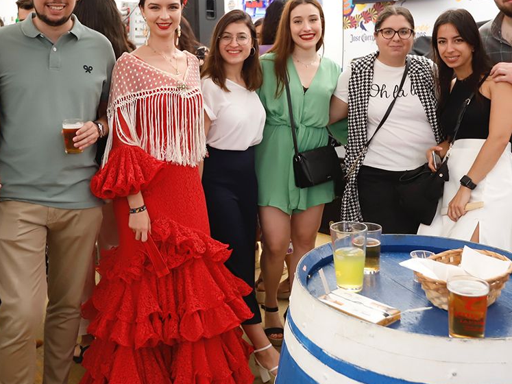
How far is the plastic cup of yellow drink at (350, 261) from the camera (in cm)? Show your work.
Edge pixels: (348, 221), (348, 290)
Physical span ≈ 17.6 cm
Span in the image = 290 − 221 = 69 px
Focal length ≈ 540 px
Distance from the camera = focal length × physical span ÷ span in the image = 540 × 17.6 ÷ 69 = 137.7 cm
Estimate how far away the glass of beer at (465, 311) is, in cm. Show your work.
Edge pixels: (467, 275), (467, 338)
Physical span ≈ 12.3 cm
Span in the image = 338 − 275 = 63 px
Distance from the camera = focal length × physical span ÷ span in the image = 540 × 12.3 ÷ 63 = 105.4 cm
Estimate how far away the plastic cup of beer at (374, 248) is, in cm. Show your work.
Edge pixels: (373, 223), (373, 273)
Physical span ≈ 13.9 cm
Span in the image = 273 − 223 = 50 px
Distance from the camera = focal length × physical span ÷ span in the image = 540 × 13.9 ÷ 50 = 150.1 cm
